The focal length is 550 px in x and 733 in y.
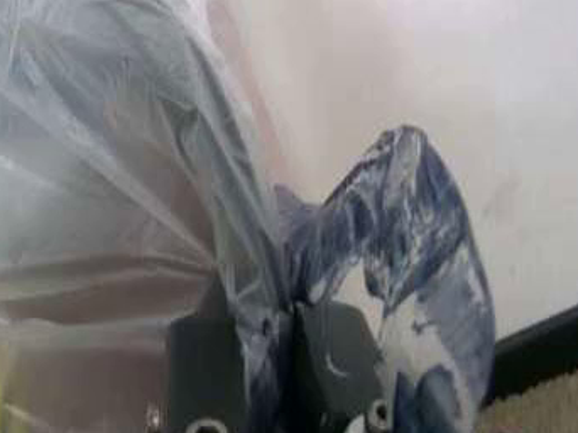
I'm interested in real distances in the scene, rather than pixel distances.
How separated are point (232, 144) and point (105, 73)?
0.034 m

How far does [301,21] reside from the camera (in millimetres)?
404

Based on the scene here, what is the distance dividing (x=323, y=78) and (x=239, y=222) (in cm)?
32.1

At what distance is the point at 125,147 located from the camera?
0.126 m

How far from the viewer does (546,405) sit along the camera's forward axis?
0.528 metres

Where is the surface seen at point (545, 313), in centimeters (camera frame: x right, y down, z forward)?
(22.4, 6.7, 52.7)

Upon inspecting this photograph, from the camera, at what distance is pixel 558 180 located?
0.484 meters

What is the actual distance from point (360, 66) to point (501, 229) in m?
0.165

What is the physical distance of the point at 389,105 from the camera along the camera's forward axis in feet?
1.432

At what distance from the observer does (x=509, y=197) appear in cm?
48.1

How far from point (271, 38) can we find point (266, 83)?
2.4 centimetres

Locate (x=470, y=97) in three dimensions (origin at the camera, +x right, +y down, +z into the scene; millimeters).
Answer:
(132, -65, 447)

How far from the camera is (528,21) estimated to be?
0.437m

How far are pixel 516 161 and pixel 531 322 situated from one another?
12.3 cm

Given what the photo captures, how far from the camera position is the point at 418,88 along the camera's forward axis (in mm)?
436

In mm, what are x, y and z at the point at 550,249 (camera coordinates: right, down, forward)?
(216, 23, 505)

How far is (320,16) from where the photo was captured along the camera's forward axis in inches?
15.99

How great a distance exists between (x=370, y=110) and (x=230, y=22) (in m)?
0.139
